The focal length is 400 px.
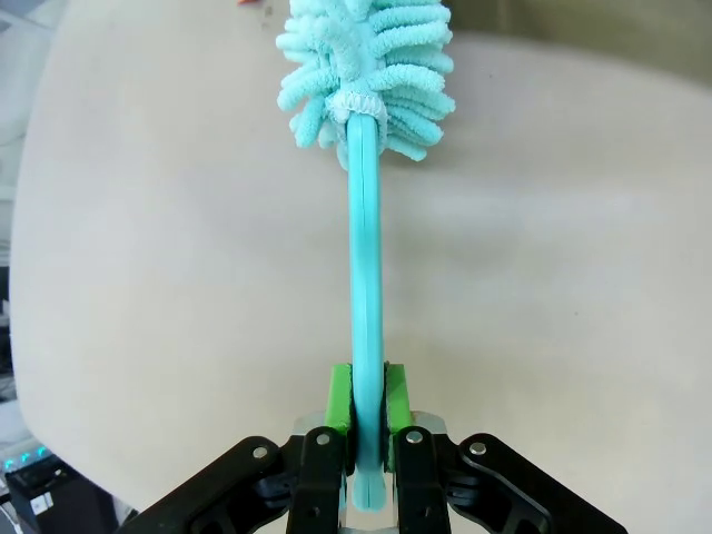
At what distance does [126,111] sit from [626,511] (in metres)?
0.476

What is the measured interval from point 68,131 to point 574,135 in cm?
41.9

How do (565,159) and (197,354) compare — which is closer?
(565,159)

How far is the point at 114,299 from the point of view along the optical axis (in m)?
0.284

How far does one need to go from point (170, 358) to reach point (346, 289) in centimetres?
14.6

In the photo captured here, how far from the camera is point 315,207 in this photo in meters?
0.236

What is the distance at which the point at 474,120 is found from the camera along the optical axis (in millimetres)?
210

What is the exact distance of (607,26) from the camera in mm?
184

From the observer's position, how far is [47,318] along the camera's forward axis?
31.5 cm

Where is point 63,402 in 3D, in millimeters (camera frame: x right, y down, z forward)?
(-302, 130, 316)

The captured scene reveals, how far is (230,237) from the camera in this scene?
25.1 cm

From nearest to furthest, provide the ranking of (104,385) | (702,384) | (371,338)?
(371,338) → (702,384) → (104,385)

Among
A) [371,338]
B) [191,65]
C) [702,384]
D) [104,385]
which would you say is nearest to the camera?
[371,338]

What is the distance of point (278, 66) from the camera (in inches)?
9.41

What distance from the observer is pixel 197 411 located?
26.6cm

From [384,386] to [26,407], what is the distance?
18.94 inches

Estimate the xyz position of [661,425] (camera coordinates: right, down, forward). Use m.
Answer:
(0.183, 0.092, 0.185)

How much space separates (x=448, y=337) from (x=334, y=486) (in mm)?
142

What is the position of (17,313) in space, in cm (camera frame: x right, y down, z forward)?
(-38.9, 4.4, 33.5)

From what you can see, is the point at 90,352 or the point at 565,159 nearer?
the point at 565,159

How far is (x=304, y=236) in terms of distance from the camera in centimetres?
23.8

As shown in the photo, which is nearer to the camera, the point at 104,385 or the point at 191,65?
the point at 191,65

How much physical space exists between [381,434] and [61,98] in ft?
1.413
